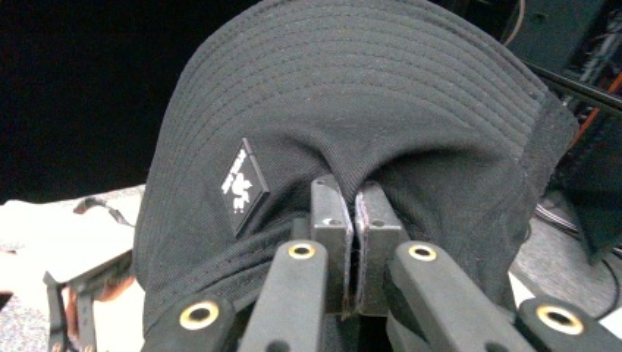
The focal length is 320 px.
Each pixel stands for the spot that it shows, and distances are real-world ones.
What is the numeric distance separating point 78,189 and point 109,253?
106.7cm

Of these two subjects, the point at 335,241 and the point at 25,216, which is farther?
the point at 25,216

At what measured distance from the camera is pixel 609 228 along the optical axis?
1.229 metres

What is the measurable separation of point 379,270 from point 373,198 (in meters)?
0.021

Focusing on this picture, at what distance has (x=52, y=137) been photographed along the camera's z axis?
989 millimetres

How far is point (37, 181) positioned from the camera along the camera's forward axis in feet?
3.460

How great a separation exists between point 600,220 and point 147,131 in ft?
5.913

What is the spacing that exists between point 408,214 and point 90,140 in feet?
3.996

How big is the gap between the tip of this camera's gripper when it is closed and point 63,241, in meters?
0.273

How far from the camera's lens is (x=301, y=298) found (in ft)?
0.186

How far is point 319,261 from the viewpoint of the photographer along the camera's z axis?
0.067 metres

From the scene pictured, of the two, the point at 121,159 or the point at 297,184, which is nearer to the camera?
the point at 297,184

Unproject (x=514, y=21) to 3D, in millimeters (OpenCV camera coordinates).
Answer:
(834, -633, 1294)

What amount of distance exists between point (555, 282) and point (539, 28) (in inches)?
41.56

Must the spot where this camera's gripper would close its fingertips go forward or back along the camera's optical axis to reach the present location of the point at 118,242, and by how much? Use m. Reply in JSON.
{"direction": "forward", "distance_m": 0.191}

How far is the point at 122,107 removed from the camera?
3.371 ft

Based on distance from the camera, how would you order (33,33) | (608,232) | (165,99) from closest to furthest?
(33,33), (165,99), (608,232)

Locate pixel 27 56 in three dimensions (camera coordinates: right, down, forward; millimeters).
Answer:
(-747, -315, 836)

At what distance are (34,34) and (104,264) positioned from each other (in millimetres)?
858

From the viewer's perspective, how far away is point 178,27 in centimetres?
94.8

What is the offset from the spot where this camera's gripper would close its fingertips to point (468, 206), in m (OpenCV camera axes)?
(0.049, 0.005, 0.004)

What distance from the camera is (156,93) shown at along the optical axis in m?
1.047

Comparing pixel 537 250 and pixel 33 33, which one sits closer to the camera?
pixel 33 33

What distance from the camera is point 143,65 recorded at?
3.198ft

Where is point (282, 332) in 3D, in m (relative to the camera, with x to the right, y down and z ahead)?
(-0.004, 0.025, 0.050)

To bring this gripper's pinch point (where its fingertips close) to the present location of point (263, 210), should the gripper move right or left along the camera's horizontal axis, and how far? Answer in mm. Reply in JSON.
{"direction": "left", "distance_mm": 24}

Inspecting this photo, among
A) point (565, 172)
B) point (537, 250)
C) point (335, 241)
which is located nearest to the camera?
point (335, 241)
